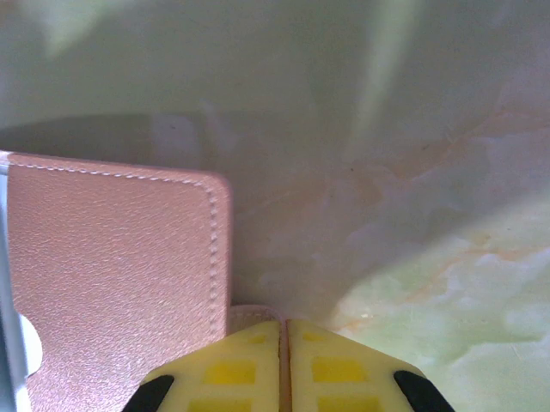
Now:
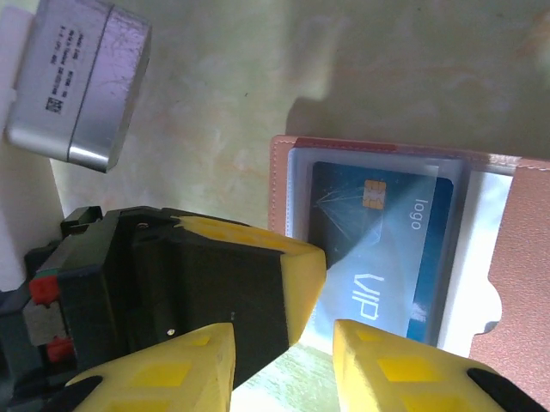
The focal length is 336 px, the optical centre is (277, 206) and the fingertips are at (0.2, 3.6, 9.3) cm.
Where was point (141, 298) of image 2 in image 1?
out of view
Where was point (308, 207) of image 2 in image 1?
out of view
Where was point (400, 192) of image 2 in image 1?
out of view
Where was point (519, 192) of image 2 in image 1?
[17, 196]
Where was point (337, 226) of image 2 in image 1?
out of view
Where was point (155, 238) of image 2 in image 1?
out of view
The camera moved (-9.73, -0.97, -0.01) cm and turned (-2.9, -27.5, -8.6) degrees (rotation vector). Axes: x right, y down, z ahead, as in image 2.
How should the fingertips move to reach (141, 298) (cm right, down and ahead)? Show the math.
Same point in image 1: out of view, so can't triangulate
Estimated depth: about 10.1 cm
Right of the camera = (x - centre x) * depth / focal length = (141 - 277) * 10.1 / 336 = -4.1 cm
Down from the camera = (y - centre y) * depth / focal length = (298 - 206) * 10.1 / 336 = 2.8 cm
From the fingertips = (right, down, depth) - fingertips = (-4.1, 2.8, 10.1) - (0.2, 3.6, 9.3) = (-4.3, -0.8, 0.8) cm
Would the fingertips close on that exact spot? maybe
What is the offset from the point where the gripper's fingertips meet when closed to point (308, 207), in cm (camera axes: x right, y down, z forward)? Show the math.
Same point in image 1: out of view, so can't triangulate
Estimated depth: about 15.0 cm
Right of the camera = (x - centre x) * depth / focal length = (308 - 277) * 15.0 / 336 = 1.4 cm
Down from the camera = (y - centre y) * depth / focal length = (207 - 206) * 15.0 / 336 = 0.0 cm
From the fingertips = (right, down, depth) - fingertips = (1.4, 0.0, 15.0) - (0.2, 3.6, 9.3) = (1.2, -3.6, 5.7) cm
Would the fingertips close on that exact spot? no
